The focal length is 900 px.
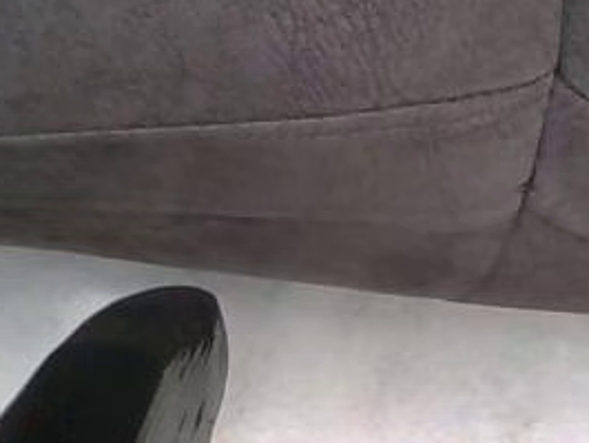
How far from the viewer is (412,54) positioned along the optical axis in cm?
24.7

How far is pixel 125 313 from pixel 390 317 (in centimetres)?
55.0

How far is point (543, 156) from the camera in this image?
27.1 centimetres

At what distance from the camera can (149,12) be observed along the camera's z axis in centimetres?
23.3

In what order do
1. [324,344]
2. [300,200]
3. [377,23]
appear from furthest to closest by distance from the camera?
[324,344] → [300,200] → [377,23]

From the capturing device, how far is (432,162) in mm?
274

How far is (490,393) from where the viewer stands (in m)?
0.629

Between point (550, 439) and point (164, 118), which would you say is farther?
point (550, 439)

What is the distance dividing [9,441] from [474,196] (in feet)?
0.771

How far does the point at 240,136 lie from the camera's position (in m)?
0.262

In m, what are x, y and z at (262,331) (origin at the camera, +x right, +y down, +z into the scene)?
(-0.022, 0.076, 0.623)

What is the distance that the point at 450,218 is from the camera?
0.981ft

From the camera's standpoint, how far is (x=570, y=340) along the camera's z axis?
0.634 m

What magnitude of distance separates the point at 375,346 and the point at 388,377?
0.024 metres

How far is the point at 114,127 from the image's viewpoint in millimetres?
259

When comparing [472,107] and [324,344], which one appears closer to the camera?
[472,107]

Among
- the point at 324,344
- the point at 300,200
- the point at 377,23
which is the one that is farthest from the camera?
the point at 324,344

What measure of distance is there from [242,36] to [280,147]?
40 millimetres

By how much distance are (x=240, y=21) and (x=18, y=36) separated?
0.187 ft

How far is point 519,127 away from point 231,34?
0.091 meters

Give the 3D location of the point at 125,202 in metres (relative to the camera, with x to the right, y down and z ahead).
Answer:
(-0.057, -0.007, 0.306)

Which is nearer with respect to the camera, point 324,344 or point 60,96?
point 60,96

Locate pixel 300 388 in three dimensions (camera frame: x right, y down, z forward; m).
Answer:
(0.004, 0.116, 0.624)
